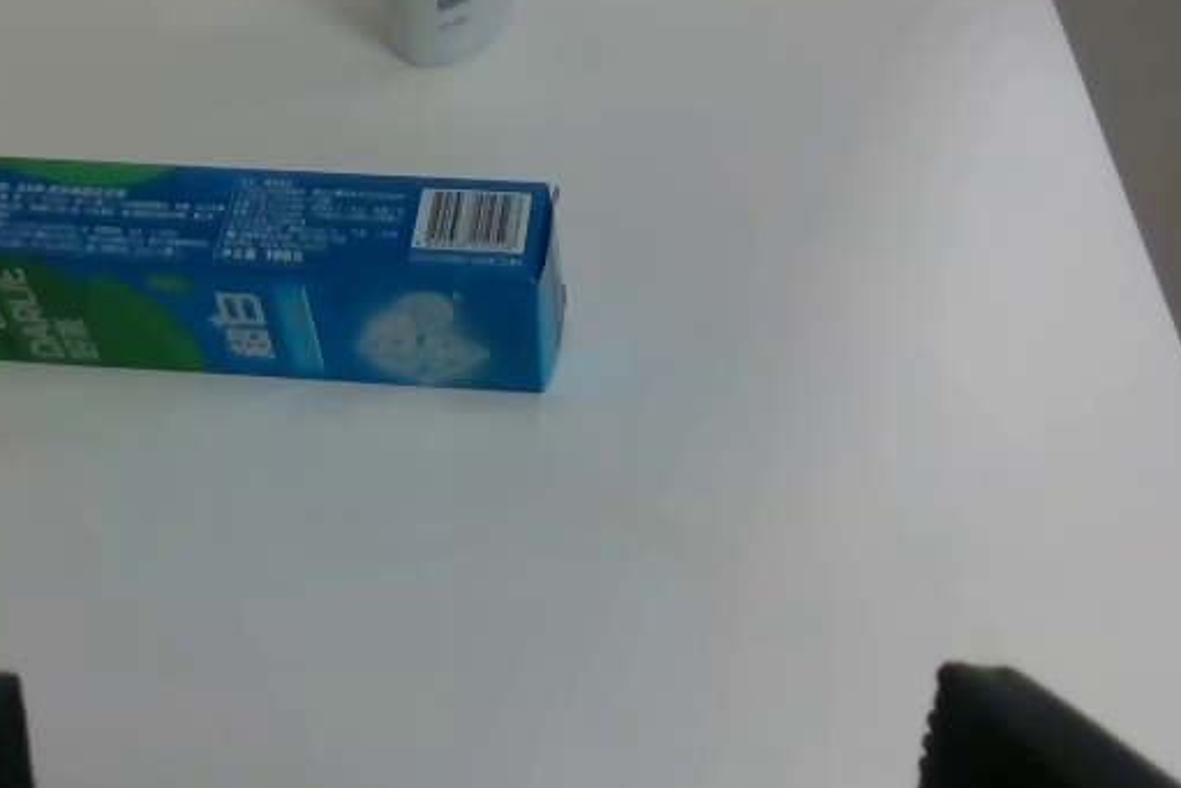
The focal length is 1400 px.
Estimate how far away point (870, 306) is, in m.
0.493
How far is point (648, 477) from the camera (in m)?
0.452
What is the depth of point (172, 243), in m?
0.442
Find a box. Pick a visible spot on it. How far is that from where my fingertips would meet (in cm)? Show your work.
Where the fingertips would meet: pixel (487, 766), depth ~ 12.0 cm
Box: pixel (45, 262), depth ~ 44.6 cm
Ahead = object depth - fingertip depth = 44.6 - 12.0 = 32.6 cm
Right of the fingertips ~ -13.3 cm
Down from the fingertips ~ -7.8 cm
Straight-line distance = sqrt(ahead**2 + right**2 + down**2) = sqrt(32.6**2 + (-13.3)**2 + (-7.8)**2) = 36.1 cm
